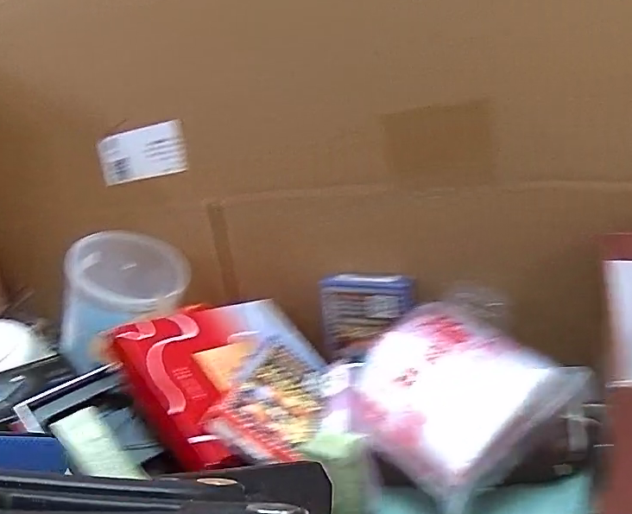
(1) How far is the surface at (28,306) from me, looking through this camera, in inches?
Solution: 24 in
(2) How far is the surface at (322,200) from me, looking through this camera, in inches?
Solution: 18 in
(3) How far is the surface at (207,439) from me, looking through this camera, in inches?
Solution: 13 in
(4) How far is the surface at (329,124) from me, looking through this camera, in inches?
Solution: 17 in
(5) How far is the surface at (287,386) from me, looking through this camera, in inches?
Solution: 15 in
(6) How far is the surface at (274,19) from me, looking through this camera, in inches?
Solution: 17 in
